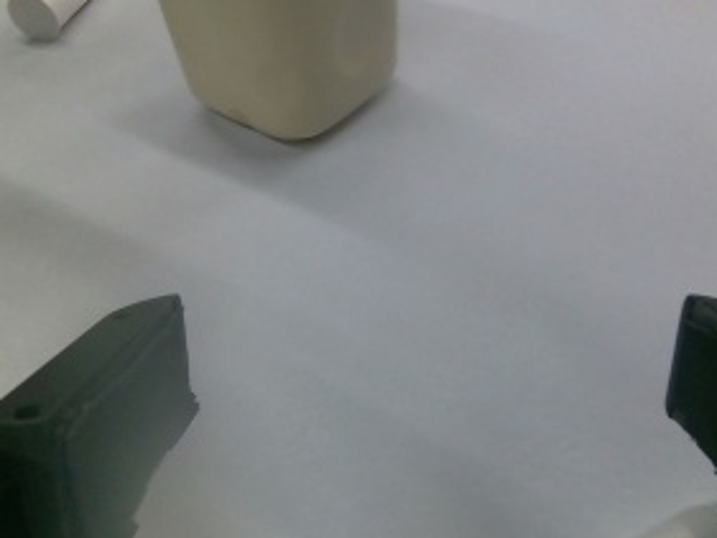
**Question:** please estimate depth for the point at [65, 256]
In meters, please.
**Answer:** 0.212 meters

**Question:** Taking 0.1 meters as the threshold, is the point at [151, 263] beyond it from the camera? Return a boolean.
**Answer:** true

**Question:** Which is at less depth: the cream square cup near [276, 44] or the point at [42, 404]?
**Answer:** the point at [42, 404]

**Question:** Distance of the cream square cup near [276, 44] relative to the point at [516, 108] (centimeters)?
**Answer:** 11.6 centimeters

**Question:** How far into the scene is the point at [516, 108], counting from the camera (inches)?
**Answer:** 10.1 inches

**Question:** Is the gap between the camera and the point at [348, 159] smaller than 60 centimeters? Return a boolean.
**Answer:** true

